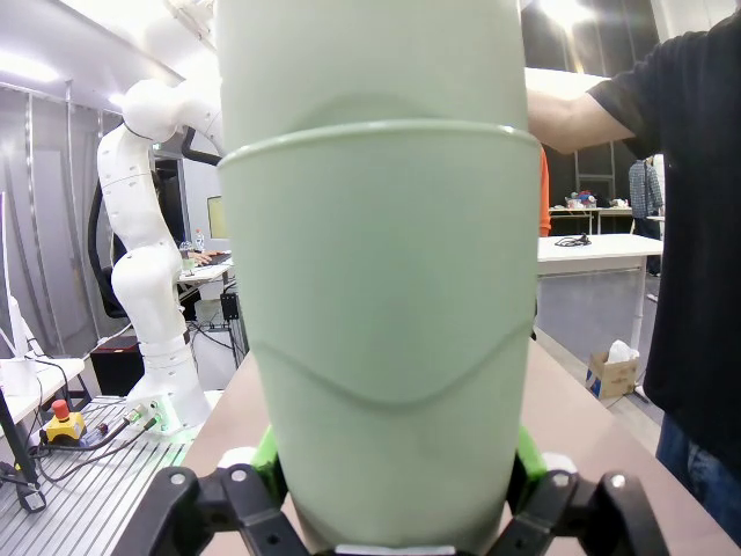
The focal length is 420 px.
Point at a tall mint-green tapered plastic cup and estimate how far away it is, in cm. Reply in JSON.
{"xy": [384, 236], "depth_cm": 6.6}
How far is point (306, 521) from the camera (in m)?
0.096
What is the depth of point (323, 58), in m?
0.063
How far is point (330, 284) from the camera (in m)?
0.070
